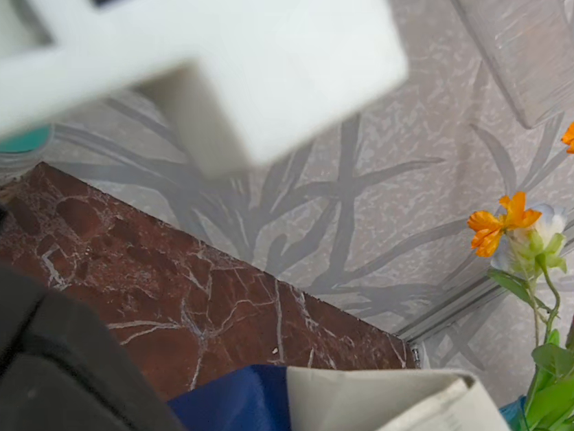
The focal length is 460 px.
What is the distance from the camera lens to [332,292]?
664 mm

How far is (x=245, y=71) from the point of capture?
0.188 ft

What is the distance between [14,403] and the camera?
0.067 m

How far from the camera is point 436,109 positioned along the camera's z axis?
1.593ft

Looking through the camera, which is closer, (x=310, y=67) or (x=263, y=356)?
(x=310, y=67)

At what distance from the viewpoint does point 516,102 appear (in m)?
0.346

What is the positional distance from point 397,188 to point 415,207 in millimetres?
44

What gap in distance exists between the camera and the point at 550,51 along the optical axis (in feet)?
1.020

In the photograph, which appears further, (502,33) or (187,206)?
(187,206)

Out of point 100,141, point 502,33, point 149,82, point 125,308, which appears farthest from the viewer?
point 100,141

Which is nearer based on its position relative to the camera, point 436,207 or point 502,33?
point 502,33

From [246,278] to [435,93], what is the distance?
26.8 cm

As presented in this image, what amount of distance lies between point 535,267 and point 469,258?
0.199 meters

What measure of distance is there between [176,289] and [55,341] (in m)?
0.369

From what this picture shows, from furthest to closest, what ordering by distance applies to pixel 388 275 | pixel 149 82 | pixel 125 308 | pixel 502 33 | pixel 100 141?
pixel 388 275, pixel 100 141, pixel 125 308, pixel 502 33, pixel 149 82

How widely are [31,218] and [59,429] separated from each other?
35.7cm

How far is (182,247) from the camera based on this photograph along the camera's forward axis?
48.2cm

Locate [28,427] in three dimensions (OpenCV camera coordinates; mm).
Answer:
(-33, 26, 66)

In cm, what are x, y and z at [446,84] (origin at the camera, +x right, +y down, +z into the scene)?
(16.3, -12.2, 47.0)

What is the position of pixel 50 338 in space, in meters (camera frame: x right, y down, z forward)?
(-0.038, 0.020, 0.084)

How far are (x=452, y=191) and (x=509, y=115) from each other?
107 mm

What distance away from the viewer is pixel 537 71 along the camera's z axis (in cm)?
32.3

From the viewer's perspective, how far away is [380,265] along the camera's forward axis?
635 mm
